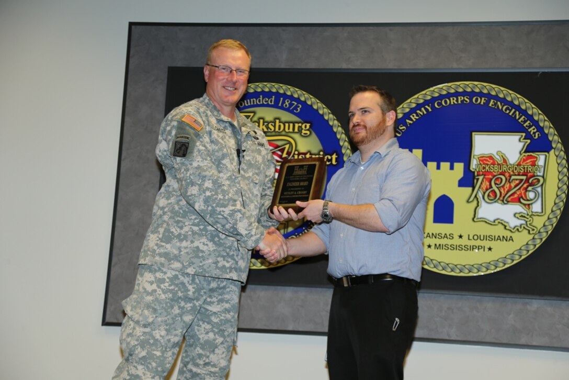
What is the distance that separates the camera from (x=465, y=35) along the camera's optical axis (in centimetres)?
338

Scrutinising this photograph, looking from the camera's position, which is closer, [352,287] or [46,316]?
[352,287]

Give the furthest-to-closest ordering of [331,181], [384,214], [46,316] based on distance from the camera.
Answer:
[46,316] → [331,181] → [384,214]

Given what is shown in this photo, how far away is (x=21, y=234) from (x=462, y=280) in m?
2.68

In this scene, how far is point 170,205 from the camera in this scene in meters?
2.51

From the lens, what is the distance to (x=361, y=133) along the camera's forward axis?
2680mm

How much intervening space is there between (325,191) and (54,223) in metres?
1.70

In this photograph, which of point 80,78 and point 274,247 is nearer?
point 274,247

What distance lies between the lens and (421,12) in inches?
137

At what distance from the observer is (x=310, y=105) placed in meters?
3.42

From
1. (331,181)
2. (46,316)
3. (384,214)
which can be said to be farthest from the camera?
(46,316)

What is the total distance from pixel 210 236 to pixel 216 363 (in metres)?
0.56

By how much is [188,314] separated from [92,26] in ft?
7.19

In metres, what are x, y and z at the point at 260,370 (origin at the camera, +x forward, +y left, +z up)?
(3.33, 0.14, -1.06)

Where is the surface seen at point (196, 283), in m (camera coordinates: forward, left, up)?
(2.46, 0.38, -0.40)

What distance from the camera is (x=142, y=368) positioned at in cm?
233

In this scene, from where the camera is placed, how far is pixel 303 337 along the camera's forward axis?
3332 millimetres

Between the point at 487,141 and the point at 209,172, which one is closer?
the point at 209,172

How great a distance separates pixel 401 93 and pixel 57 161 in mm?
2172

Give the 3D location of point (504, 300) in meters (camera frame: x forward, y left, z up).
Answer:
(3.18, -1.23, -0.62)

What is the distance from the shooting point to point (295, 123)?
134 inches

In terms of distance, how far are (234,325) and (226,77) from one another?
115cm

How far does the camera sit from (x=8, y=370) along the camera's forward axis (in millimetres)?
3455
